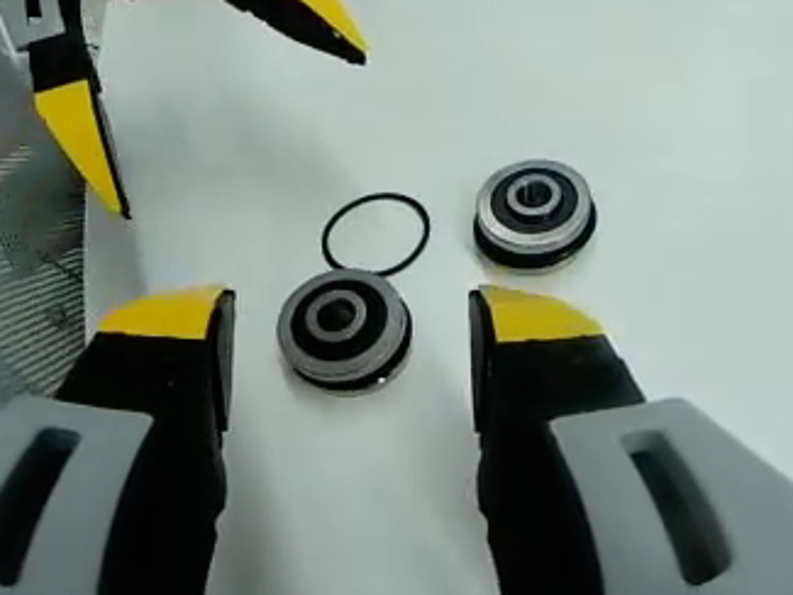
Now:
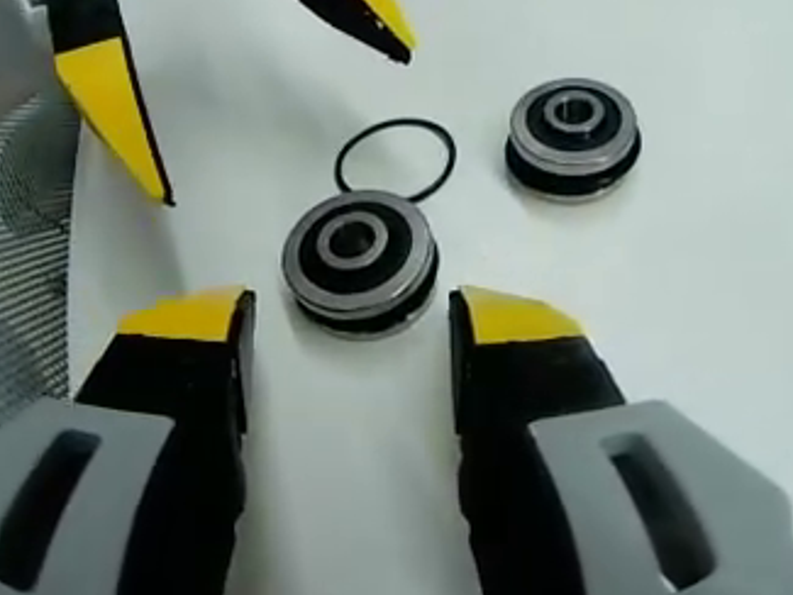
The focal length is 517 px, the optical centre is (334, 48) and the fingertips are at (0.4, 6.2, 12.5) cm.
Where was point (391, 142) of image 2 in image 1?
[371, 216]
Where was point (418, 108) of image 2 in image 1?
[393, 179]
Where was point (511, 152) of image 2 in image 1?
[478, 231]
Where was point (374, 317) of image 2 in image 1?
[359, 379]
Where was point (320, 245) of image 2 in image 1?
[309, 318]
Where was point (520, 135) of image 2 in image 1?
[485, 218]
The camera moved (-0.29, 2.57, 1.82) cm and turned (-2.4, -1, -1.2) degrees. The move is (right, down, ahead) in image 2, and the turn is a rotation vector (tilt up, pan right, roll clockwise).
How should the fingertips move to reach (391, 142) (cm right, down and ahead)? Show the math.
Match in image 1: (371, 216)
Lens distortion: too large to triangulate
Depth by eye ≈ 19.0 cm
Right of the camera = (x - centre x) × depth / focal length = (391 - 334) × 19.0 / 517 = 2.1 cm
Down from the camera = (y - centre y) × depth / focal length = (142 - 48) × 19.0 / 517 = 3.5 cm
Offset = (right, down, depth) - fingertips = (2.1, 3.5, 19.0) - (0.4, 6.2, 12.5) = (1.7, -2.7, 6.5) cm
Is that point where the fingertips would close? no
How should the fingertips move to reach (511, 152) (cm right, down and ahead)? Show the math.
Match in image 1: (478, 231)
Lens distortion: too large to triangulate
Depth by eye ≈ 15.8 cm
Right of the camera ≈ 5.7 cm
Down from the camera ≈ 3.3 cm
Offset = (right, down, depth) - fingertips = (5.7, 3.3, 15.8) - (0.4, 6.2, 12.5) = (5.3, -2.9, 3.3) cm
Is that point where the fingertips would close? no
